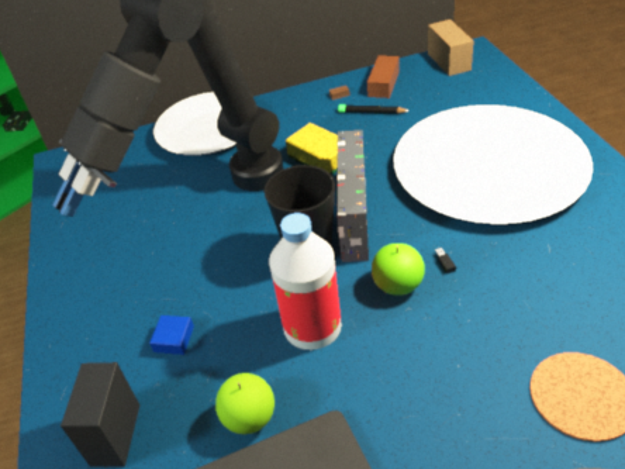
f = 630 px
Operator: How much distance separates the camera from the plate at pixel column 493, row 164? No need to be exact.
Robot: 37 inches.
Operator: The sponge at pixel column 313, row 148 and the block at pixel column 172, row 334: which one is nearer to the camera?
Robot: The block.
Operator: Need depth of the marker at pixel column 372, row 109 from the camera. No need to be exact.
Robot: 42 inches.
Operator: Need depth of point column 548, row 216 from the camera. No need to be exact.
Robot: 34 inches.
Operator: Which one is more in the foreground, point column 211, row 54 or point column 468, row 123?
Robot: Point column 211, row 54.
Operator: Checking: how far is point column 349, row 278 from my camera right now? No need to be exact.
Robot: 32 inches.
